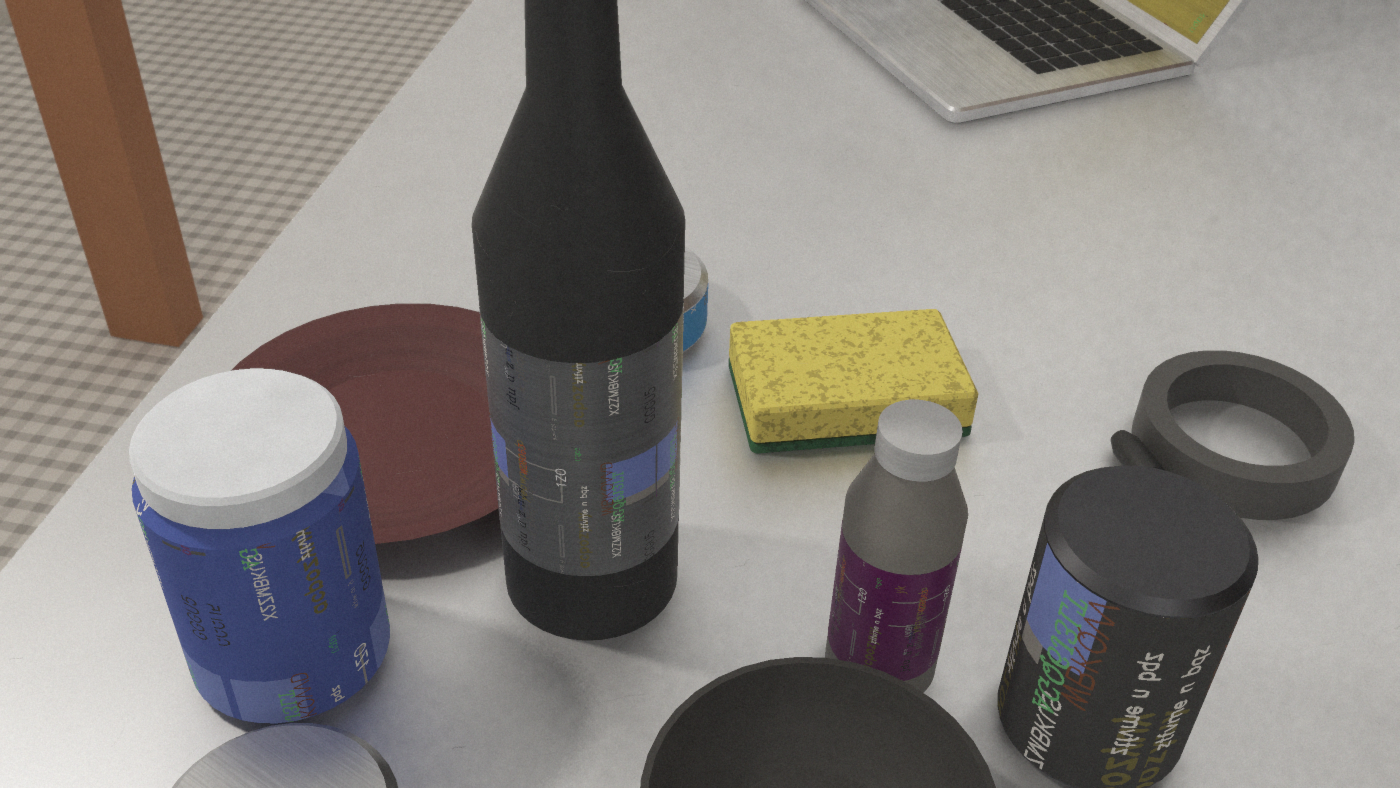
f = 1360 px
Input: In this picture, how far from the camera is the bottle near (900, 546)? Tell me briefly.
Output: I'd estimate 49.6 centimetres.
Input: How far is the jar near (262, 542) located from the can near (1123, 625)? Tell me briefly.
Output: They're about 29.7 centimetres apart.
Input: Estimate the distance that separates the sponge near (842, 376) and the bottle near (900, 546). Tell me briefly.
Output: My estimate is 18.7 centimetres.
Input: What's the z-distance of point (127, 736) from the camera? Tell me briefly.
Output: 53.3 centimetres.
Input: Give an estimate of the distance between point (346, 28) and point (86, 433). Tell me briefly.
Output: Around 132.0 centimetres, point to point.
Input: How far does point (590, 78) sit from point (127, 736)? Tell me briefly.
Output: Estimated: 31.7 centimetres.
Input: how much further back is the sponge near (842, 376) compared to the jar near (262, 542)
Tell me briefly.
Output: About 19.9 centimetres.
